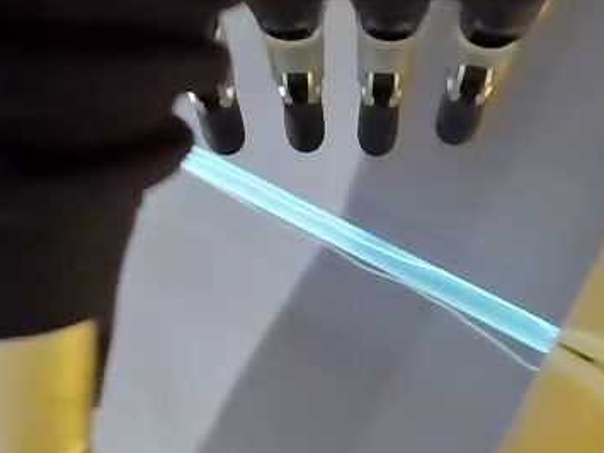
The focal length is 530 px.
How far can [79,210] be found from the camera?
0.209 feet

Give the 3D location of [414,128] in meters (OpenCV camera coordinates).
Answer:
(0.144, -0.125, 0.687)

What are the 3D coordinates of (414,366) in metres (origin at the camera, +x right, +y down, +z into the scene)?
(0.139, 0.175, 0.650)

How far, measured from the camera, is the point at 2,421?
69mm

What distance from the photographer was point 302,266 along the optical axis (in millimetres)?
699

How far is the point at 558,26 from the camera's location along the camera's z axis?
0.658 meters

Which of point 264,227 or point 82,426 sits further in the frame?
point 264,227

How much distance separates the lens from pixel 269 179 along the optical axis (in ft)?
2.388

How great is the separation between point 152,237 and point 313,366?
11.39 inches

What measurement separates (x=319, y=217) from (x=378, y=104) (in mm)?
514

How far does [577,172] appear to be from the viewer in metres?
0.629

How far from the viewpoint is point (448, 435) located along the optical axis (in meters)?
0.627

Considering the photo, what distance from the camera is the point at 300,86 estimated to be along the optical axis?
181mm

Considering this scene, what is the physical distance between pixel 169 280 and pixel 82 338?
0.690 m

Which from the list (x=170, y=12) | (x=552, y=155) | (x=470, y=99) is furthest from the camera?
(x=552, y=155)

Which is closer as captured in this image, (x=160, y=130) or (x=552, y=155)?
(x=160, y=130)

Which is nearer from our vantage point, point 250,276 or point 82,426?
point 82,426

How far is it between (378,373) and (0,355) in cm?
63.3

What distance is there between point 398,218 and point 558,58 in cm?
27.1

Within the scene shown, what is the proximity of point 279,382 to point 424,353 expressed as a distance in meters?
0.191

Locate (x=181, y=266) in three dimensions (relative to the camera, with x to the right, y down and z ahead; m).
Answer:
(-0.166, 0.056, 0.740)

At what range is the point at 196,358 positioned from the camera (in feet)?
2.348

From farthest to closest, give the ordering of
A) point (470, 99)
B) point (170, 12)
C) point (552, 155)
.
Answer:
point (552, 155), point (470, 99), point (170, 12)
